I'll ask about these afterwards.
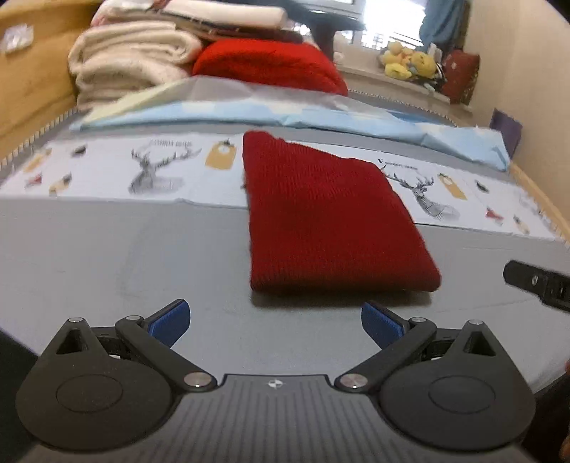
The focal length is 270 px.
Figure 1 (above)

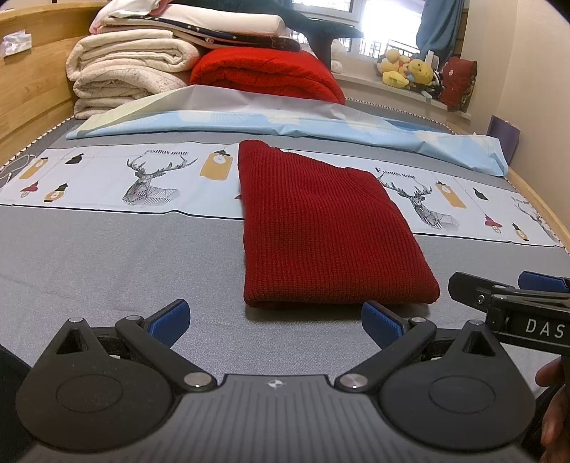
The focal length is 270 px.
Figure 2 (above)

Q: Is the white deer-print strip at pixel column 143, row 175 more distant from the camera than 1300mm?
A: Nope
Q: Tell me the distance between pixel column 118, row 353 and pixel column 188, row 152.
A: 629mm
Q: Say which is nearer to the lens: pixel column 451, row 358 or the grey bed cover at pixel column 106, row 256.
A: Pixel column 451, row 358
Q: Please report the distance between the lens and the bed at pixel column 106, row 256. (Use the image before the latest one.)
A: 344mm
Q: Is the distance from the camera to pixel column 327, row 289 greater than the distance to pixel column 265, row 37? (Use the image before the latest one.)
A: Nope
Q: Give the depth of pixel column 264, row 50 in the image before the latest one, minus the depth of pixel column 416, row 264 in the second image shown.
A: 428mm
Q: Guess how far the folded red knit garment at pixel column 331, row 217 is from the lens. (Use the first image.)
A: 338mm
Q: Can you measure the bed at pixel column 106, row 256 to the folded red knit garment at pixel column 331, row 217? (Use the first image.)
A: 334mm
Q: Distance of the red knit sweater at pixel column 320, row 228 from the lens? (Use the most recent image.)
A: 332mm
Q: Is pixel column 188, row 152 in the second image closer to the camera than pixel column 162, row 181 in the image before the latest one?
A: Nope
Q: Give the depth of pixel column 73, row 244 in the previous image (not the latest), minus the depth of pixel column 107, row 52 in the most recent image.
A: -354mm
